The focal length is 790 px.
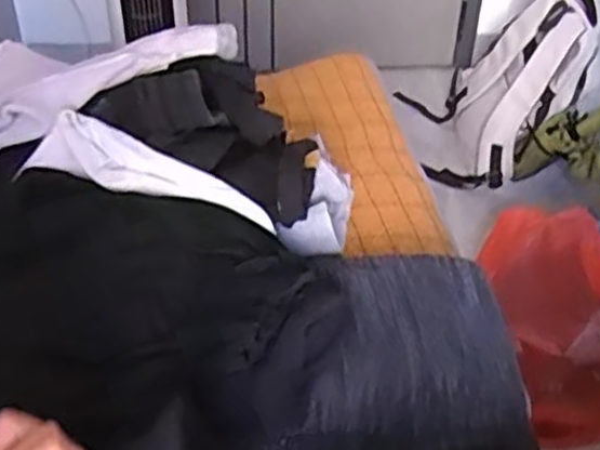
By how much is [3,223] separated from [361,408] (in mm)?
343

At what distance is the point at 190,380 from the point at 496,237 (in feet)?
3.16

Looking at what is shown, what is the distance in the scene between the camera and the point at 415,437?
1.928ft

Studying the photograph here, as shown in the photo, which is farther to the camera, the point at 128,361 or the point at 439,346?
the point at 439,346

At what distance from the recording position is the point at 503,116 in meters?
1.67

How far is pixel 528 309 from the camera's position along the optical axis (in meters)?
1.21

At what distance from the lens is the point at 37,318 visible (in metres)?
0.62

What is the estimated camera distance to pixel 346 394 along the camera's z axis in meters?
0.59

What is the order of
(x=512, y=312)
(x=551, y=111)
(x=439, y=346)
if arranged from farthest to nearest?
(x=551, y=111) → (x=512, y=312) → (x=439, y=346)

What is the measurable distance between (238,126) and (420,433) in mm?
378

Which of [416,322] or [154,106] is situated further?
[154,106]

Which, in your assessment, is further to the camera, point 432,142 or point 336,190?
point 432,142

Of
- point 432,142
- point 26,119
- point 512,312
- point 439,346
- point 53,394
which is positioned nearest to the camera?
point 53,394

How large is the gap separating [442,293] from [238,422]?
0.734 ft

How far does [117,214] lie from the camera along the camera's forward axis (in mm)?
680

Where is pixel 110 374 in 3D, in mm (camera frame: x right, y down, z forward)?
(-134, 107, 571)

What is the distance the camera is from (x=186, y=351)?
1.891 feet

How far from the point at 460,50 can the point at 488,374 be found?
5.513ft

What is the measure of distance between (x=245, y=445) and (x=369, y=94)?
1.873ft

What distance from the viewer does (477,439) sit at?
0.59 m

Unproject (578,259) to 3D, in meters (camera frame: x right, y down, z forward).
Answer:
(0.424, 0.052, 1.186)

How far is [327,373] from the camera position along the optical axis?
595mm

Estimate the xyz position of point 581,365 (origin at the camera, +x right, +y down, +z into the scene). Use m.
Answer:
(0.416, 0.208, 1.155)
